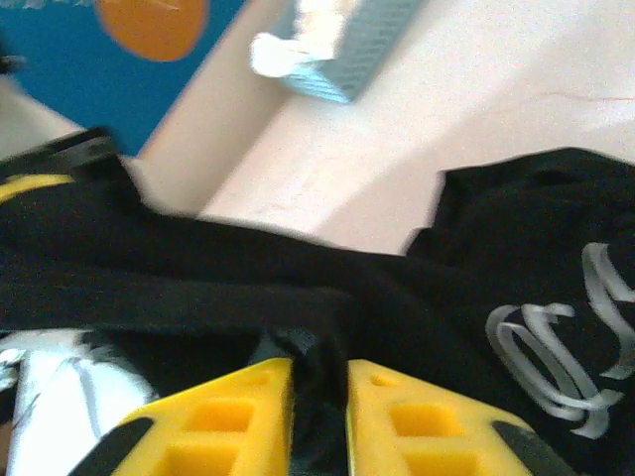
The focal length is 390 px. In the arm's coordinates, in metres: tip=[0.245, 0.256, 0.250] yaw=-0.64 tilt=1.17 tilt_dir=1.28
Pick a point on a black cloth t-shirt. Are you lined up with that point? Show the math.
Black cloth t-shirt: at (503, 307)
Where the gripper would land if lowered straight down: (321, 377)
Error right in the image: about 0.017 m
Error up in the image: about 0.058 m
Image right, in the arm's axes = (cos(yaw), sin(yaw)) = (cos(-0.64), sin(-0.64)) = (0.802, -0.597)
Image up, in the arm's axes = (-sin(yaw), cos(yaw)) = (0.597, 0.802)
Move = error right * image right + error up * image up = 0.017 * (0.802, -0.597) + 0.058 * (0.597, 0.802) = (0.048, 0.036) m
Target = tip + move = (0.245, 0.256) + (0.048, 0.036) = (0.293, 0.292) m
Length of the move = sqrt(0.048^2 + 0.036^2) = 0.060 m
Lined up (within 0.02 m)? 0.060 >= 0.02, so no
